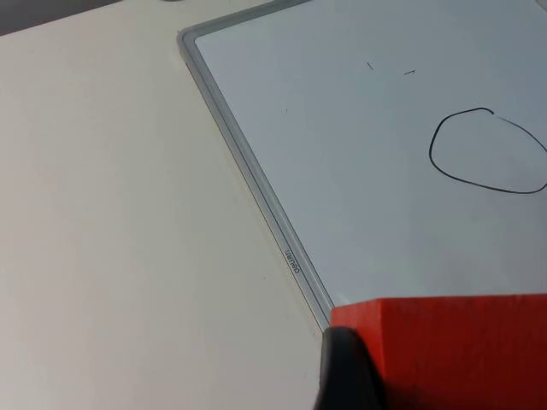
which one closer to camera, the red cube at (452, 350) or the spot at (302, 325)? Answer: red cube at (452, 350)
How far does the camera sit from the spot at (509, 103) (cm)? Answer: 50.3
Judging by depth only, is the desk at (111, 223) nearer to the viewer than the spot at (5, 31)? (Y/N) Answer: Y
